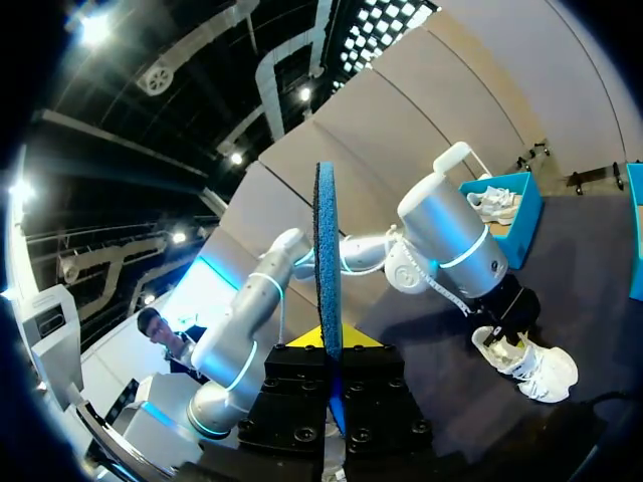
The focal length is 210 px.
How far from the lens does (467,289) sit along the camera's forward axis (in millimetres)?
266

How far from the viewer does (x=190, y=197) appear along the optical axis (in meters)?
4.85

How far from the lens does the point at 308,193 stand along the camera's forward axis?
165.3 cm

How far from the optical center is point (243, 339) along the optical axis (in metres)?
0.34

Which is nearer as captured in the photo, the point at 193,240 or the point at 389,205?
the point at 389,205

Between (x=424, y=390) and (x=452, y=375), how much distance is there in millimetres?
94

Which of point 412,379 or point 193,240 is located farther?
point 193,240

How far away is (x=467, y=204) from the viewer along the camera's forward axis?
25.2 cm

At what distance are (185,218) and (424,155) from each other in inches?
244.40

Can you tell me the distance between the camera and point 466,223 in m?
0.24

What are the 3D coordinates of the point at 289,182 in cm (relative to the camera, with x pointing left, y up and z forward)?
(36.5, 51.3, 159.7)

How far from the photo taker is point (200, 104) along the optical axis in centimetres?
301.8

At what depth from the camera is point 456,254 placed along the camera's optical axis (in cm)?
25.4

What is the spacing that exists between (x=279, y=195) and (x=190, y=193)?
15.477 ft

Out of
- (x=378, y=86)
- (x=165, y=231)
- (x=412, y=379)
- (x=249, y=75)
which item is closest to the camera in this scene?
(x=412, y=379)

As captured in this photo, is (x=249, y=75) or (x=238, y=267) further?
(x=249, y=75)

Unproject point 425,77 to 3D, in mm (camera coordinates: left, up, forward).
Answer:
(-857, 1622, 1405)

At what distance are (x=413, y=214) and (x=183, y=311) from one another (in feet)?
6.96

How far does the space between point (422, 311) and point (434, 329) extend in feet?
0.36

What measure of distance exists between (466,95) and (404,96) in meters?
0.67

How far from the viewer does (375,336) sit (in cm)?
83.6

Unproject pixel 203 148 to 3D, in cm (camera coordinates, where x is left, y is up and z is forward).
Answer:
(343.2, 256.4, 425.9)

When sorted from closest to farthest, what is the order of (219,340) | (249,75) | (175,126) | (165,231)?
(219,340)
(175,126)
(249,75)
(165,231)
